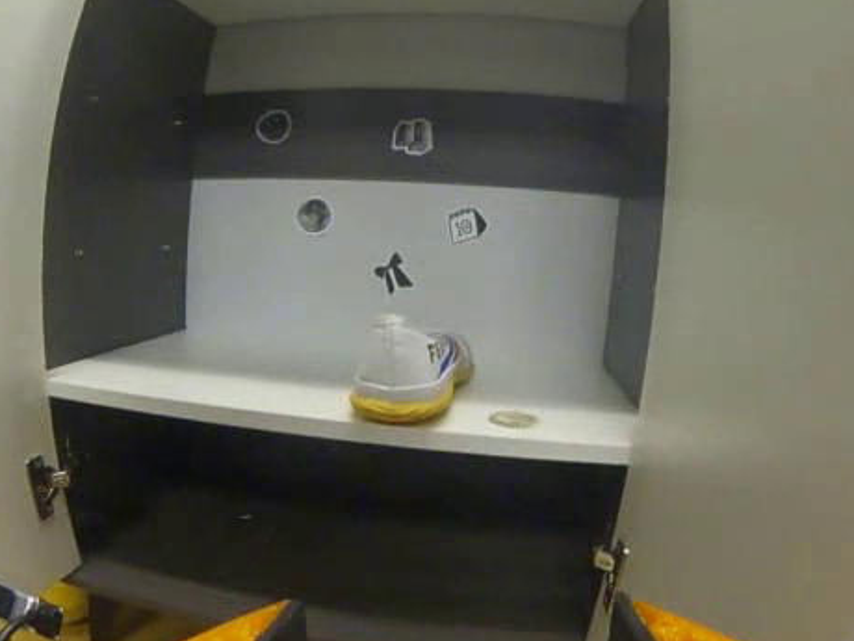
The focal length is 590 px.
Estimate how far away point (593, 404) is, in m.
0.480
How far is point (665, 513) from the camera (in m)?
0.304
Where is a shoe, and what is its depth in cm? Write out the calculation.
Location: (418, 365)
Edge pixels: (364, 360), (454, 389)
Apparent size = sqrt((454 - 364)^2 + (389 - 360)^2) = 95 px
Physical size ≈ 6.5 cm
Distance from the camera = focal length * physical size / apparent size = 590 * 6.5 / 95 = 40.4 cm
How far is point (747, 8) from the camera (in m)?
0.205
